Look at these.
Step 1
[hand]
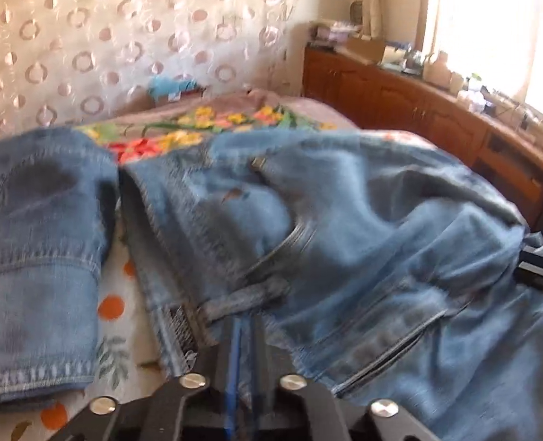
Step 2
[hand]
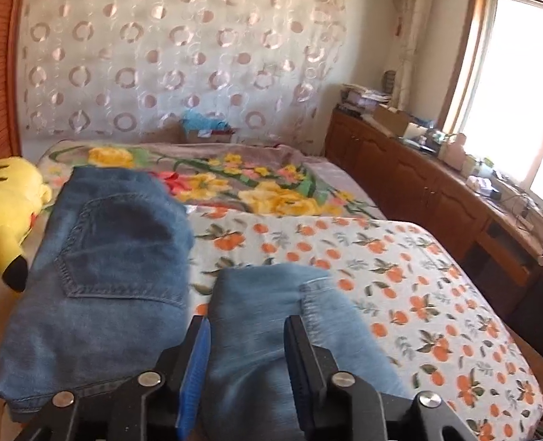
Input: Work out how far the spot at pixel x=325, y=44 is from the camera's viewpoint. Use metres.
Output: about 1.780 m
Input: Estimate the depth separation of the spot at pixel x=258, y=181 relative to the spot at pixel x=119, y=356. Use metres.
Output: about 0.974 m
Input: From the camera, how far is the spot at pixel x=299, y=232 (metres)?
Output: about 0.403 m
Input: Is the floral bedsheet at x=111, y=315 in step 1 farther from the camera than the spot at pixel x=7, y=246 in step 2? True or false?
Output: false
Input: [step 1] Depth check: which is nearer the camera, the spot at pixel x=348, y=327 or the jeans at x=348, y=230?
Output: the spot at pixel x=348, y=327
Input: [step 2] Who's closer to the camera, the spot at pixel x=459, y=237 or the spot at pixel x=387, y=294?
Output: the spot at pixel x=387, y=294
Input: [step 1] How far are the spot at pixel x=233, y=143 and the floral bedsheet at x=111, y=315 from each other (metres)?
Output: about 0.164 m
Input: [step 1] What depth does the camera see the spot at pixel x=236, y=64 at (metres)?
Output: about 1.701 m
